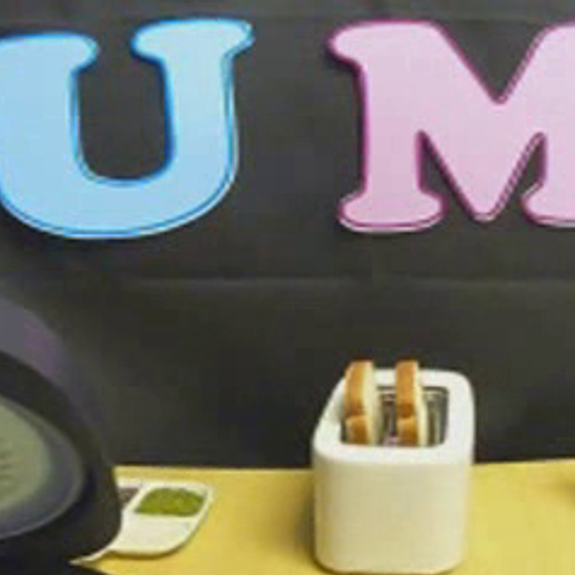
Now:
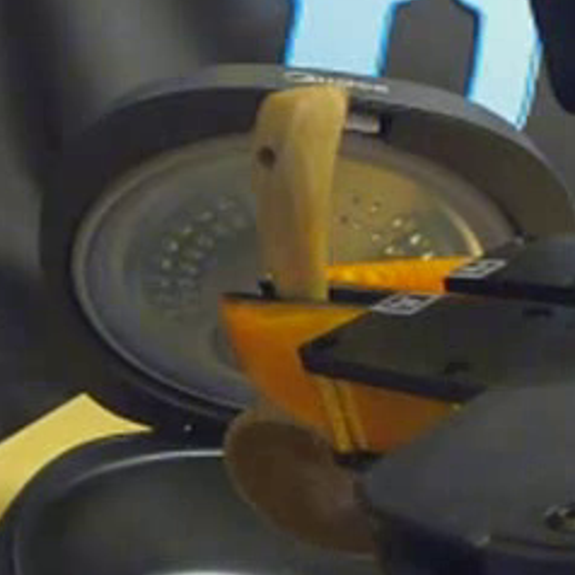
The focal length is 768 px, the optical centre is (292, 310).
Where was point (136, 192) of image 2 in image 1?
out of view
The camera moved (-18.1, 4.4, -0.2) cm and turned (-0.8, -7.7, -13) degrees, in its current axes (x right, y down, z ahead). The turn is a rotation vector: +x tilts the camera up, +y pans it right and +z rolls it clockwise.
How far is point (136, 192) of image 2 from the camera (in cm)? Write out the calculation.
Same point in image 1: out of view, so can't triangulate
Depth by eye ~ 31.3 cm
